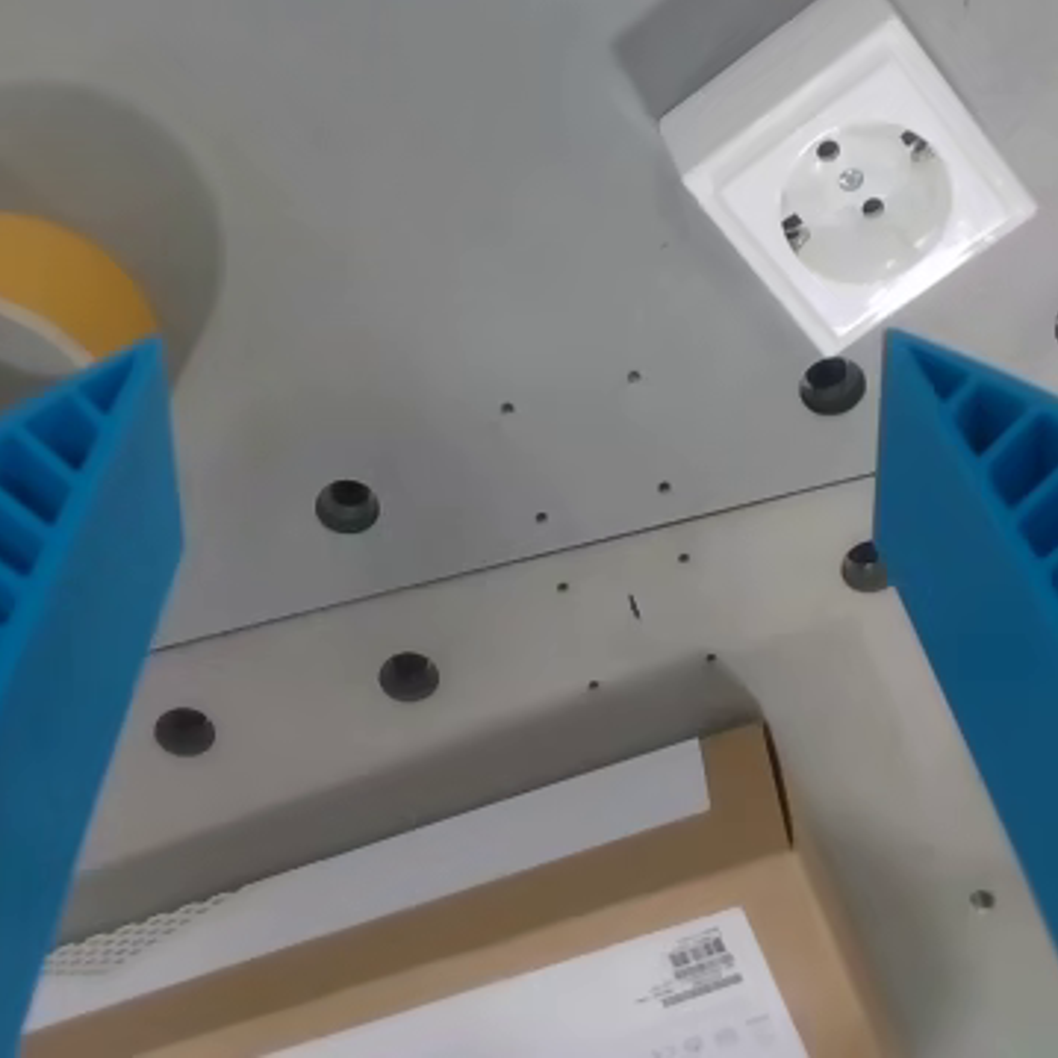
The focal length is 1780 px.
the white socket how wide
0.061 m
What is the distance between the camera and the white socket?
0.431 m
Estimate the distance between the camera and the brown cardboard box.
0.491 m
